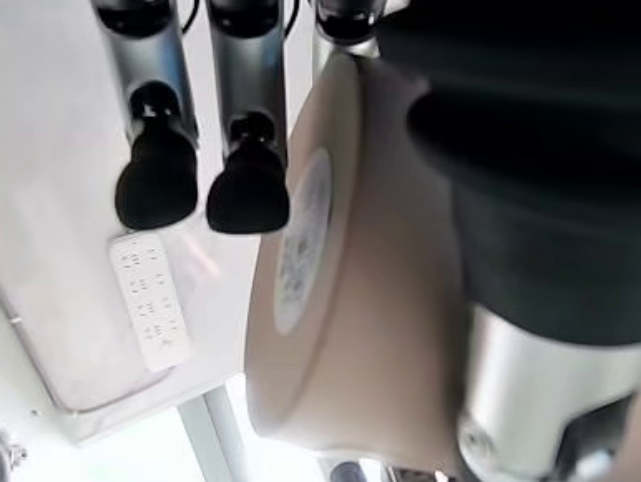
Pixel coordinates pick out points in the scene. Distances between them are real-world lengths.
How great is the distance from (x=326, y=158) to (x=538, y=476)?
71mm

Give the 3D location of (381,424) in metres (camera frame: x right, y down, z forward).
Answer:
(0.011, 0.033, 0.092)

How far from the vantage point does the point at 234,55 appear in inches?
4.49

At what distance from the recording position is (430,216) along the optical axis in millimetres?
88

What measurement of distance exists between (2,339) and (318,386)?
68.7 cm

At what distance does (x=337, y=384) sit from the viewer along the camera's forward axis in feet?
0.297

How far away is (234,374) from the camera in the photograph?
909 millimetres

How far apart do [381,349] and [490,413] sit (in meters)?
0.020

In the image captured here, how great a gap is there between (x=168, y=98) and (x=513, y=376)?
93mm

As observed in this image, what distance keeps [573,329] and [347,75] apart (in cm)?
6.6

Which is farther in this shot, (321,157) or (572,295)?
(321,157)

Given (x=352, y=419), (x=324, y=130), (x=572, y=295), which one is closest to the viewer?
(x=572, y=295)

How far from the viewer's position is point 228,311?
86.7 centimetres

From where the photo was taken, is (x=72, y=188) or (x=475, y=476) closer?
(x=475, y=476)

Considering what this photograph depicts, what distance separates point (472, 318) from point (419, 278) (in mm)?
12

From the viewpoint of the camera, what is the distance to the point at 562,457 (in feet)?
0.275

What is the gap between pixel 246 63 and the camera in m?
0.115

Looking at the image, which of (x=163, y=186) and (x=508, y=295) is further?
(x=163, y=186)

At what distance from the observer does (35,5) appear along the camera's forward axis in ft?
2.065

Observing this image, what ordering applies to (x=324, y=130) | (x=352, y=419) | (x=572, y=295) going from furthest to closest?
(x=324, y=130) > (x=352, y=419) > (x=572, y=295)

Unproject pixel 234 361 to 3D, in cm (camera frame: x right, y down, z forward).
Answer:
(-15.1, 20.9, 90.1)

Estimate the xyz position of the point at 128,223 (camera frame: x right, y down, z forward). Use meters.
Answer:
(-0.039, -0.004, 0.107)

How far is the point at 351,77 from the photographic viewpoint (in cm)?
10.4
